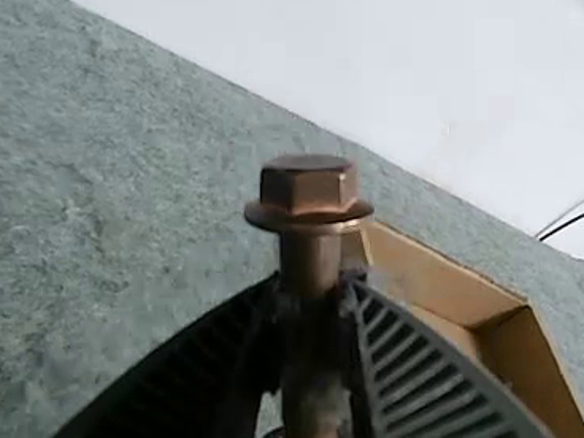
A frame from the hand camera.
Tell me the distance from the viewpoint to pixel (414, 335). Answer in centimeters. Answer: Somewhere near 11 cm.
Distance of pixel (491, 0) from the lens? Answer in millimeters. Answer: It's about 516 mm away.
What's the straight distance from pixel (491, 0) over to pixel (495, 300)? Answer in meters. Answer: 0.22 m
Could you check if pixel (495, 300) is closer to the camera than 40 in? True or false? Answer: True.
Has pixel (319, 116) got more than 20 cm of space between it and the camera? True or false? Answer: True.
